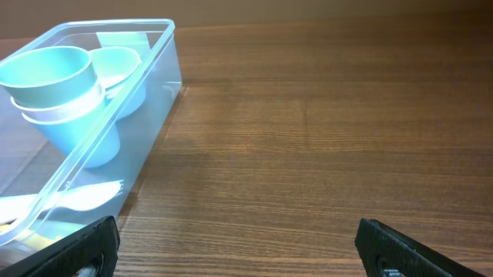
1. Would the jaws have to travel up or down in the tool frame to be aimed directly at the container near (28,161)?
Down
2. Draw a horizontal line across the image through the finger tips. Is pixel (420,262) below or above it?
Below
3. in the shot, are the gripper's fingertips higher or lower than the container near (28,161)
Lower
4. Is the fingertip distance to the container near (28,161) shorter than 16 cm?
Nope
